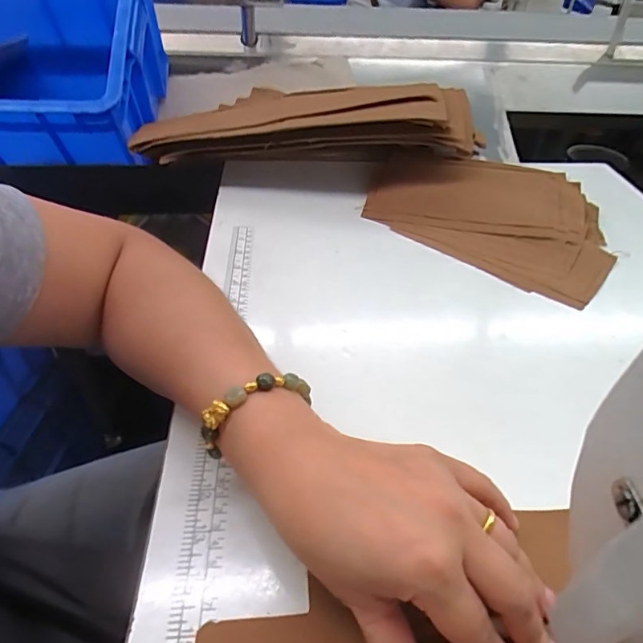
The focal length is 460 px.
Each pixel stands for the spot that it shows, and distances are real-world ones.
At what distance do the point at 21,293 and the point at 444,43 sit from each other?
0.897m

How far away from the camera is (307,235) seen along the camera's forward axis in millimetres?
483

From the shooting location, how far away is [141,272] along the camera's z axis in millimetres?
307

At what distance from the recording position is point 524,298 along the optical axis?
42.1cm

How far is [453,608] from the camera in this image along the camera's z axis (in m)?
0.180

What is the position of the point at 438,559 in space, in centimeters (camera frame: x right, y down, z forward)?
(4.7, 9.6, 18.0)

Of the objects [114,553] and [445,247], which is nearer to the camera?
[114,553]

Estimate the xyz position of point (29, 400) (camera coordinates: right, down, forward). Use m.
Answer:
(-0.472, 0.128, 0.737)

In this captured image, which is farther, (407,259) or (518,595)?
(407,259)

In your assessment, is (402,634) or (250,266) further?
(250,266)

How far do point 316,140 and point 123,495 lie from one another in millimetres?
413

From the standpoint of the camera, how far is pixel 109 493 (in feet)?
1.332

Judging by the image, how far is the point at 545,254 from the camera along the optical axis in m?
0.468

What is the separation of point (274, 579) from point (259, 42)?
89.7cm

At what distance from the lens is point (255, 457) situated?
0.227 m

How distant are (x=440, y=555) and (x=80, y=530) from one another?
0.327 meters

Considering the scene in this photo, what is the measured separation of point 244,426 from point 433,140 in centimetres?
41.0

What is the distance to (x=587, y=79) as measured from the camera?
0.899m

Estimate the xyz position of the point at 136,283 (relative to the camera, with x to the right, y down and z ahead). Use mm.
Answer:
(-120, -24, 299)

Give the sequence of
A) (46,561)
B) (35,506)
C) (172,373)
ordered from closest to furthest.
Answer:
(172,373)
(46,561)
(35,506)

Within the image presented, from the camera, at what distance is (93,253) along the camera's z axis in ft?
1.006

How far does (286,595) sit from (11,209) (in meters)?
0.265

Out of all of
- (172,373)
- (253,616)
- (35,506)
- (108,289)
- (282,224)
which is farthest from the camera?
(282,224)
